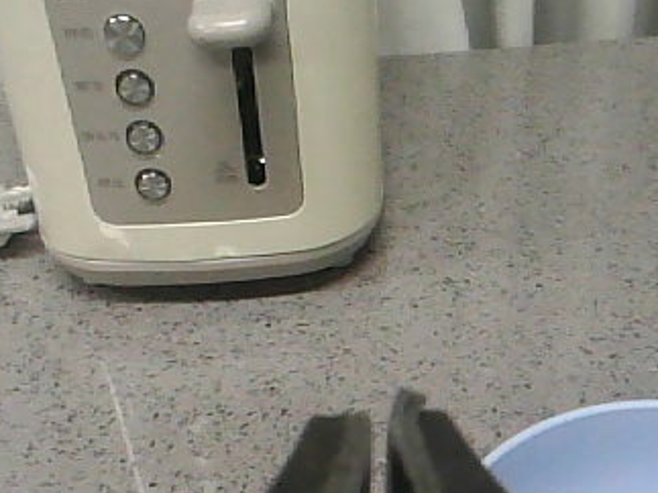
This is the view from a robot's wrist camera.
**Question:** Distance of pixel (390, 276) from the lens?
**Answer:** It's roughly 17.3 in from the lens.

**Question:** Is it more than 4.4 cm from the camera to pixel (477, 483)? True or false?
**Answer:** True.

